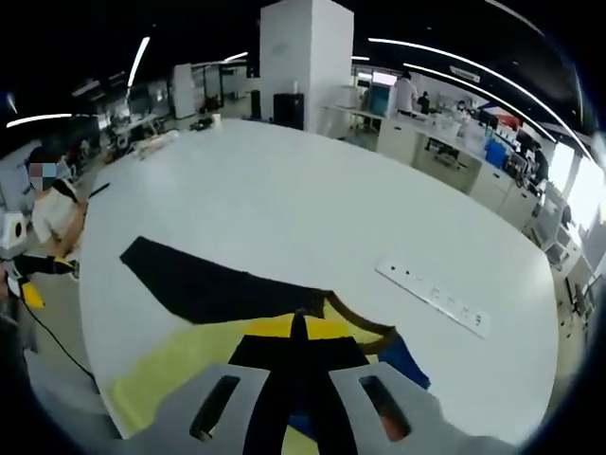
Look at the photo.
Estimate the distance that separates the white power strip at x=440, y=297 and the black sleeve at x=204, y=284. 44.0cm
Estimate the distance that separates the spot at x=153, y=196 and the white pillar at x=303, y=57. 252.3cm
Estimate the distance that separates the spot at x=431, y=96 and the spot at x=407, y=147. 594.2cm
